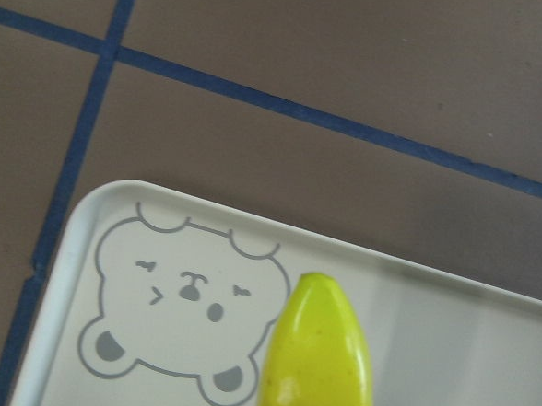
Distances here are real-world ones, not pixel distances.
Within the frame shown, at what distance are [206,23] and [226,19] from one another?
1.2cm

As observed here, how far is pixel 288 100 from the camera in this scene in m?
0.267

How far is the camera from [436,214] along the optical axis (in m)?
0.270

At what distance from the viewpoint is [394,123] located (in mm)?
273

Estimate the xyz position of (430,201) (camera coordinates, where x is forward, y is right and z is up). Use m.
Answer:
(0.271, 0.100, 0.001)

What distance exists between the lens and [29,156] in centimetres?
24.7

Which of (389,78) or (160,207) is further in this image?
(389,78)

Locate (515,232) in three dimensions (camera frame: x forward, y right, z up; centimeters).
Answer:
(27.5, 15.8, -1.9)

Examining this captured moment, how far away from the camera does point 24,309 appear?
9.36 inches

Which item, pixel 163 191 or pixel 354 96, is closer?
pixel 163 191

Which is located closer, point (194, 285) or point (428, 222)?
point (194, 285)

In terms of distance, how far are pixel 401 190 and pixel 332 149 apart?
0.166ft

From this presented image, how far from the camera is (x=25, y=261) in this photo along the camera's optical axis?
241 millimetres

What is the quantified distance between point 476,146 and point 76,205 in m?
0.245

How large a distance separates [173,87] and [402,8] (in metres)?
0.157

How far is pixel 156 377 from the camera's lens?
0.239m

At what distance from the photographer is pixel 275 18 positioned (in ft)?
0.892

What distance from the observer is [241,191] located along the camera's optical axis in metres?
0.258

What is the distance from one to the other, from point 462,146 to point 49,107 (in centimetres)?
25.5

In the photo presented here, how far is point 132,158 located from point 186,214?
4.6 centimetres

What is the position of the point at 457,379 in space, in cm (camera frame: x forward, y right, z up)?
(25.8, 11.3, -10.8)
